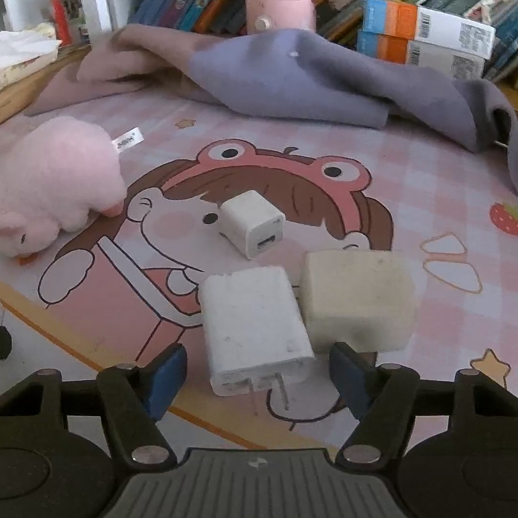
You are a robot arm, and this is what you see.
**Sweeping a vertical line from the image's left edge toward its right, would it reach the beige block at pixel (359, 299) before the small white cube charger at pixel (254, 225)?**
no

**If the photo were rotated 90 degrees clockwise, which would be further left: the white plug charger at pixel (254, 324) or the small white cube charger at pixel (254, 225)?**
the white plug charger

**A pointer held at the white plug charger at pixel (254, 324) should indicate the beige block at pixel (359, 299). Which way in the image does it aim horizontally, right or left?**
right

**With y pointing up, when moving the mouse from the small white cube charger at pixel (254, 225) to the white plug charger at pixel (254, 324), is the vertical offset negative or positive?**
negative

